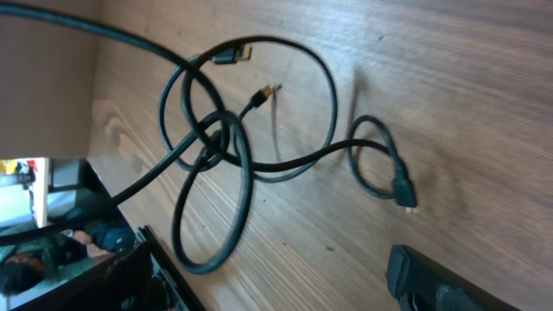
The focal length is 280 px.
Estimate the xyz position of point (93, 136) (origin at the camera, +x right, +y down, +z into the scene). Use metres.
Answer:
(-0.505, -0.052, 0.780)

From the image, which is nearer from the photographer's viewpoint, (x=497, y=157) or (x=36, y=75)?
(x=497, y=157)

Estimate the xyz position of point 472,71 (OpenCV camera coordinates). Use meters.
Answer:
(0.151, -0.064, 0.212)

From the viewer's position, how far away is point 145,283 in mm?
90

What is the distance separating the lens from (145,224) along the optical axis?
0.60 metres

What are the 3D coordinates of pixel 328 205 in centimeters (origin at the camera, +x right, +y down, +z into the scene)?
(5.9, 5.4, 30.3)

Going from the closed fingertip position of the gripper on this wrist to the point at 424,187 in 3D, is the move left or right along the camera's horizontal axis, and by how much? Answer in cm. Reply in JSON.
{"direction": "right", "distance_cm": 13.0}

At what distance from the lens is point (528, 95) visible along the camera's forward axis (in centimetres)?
19.2

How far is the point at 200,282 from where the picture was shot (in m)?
0.48

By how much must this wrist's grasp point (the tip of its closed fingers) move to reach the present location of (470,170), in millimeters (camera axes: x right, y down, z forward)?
(154, -22, 122)

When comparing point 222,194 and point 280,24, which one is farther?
point 222,194

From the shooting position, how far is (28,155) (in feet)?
2.39

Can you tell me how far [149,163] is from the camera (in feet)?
1.86

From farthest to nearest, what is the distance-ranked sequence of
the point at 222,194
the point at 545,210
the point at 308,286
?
1. the point at 222,194
2. the point at 308,286
3. the point at 545,210

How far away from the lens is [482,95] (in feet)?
0.68

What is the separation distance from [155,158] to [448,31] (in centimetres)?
50.6

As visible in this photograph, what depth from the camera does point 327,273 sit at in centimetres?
30.9

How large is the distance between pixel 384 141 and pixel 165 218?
44.5 centimetres

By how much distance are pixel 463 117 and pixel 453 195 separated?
6.3 cm

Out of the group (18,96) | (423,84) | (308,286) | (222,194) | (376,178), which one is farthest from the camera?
(18,96)

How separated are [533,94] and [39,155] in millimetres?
984

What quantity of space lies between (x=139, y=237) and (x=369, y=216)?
0.49m

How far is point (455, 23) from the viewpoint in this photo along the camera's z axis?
0.22 m

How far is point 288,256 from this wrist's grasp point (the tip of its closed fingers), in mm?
266

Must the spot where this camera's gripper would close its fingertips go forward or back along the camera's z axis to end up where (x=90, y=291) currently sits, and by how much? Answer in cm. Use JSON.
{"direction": "back", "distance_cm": 3.1}

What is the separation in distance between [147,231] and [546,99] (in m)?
0.63

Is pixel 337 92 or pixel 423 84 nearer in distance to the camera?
pixel 423 84
